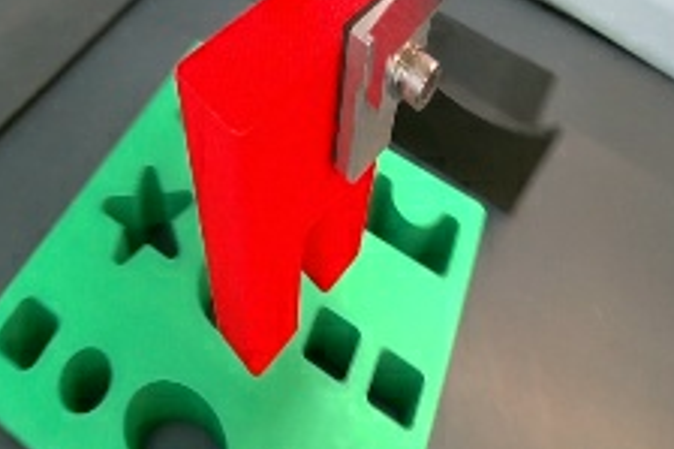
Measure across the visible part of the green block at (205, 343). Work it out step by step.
True size ~ 23.8 cm
Opposite edges: (11, 284), (434, 414)
Size in the image = sqrt((434 - 11)**2 + (414 - 284)**2) = 443 px
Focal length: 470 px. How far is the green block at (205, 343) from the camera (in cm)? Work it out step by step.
Distance from the camera = focal length * true size / size in the image = 470 * 23.8 / 443 = 25.3 cm
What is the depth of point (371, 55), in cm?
11.2
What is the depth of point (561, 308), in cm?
34.3
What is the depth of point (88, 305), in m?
0.259
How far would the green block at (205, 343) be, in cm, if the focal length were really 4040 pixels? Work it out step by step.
Distance from the camera = focal length * true size / size in the image = 4040 * 23.8 / 443 = 217.0 cm
